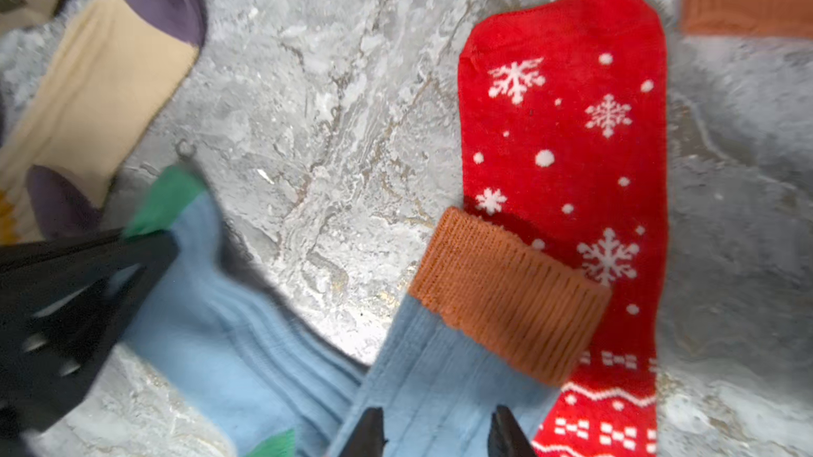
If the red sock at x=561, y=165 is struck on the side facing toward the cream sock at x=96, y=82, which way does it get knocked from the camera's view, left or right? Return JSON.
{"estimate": "right"}
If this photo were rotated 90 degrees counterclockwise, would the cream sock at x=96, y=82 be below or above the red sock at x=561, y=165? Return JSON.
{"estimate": "below"}
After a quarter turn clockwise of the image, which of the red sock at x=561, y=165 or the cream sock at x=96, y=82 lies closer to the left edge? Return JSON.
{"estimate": "the red sock"}
